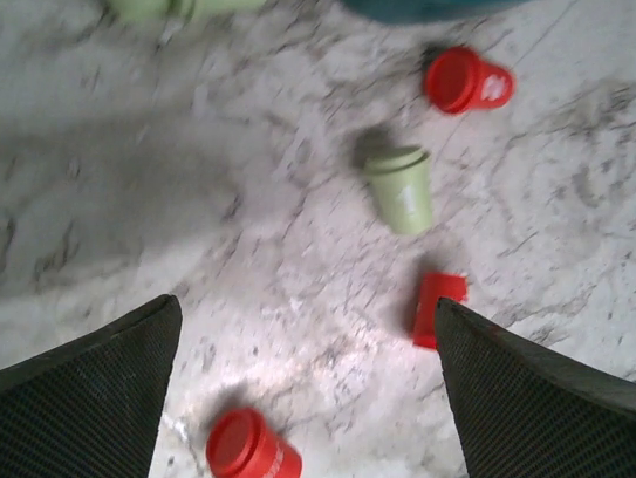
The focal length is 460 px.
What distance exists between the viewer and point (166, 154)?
8.69 inches

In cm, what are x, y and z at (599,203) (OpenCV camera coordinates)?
(19.9, -2.5, 32.7)

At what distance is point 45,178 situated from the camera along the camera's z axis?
20.3 centimetres

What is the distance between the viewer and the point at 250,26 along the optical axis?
232 mm

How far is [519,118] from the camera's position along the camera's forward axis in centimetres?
29.6

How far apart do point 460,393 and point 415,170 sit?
133 mm

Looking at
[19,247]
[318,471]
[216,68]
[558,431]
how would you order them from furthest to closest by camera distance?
1. [318,471]
2. [216,68]
3. [19,247]
4. [558,431]

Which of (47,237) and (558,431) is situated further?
(47,237)

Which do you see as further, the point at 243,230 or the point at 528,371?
the point at 243,230

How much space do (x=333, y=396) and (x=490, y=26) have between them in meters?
0.24

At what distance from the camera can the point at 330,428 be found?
261 millimetres

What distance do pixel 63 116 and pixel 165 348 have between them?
0.13 metres

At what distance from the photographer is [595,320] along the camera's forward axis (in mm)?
333

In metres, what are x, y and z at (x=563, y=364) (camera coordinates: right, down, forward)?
(0.049, 0.025, 0.090)

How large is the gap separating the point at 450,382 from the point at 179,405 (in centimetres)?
15.3

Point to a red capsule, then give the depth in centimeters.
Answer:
[252, 450], 21.0 centimeters

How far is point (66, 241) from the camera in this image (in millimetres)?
207

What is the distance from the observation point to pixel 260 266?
0.24 meters
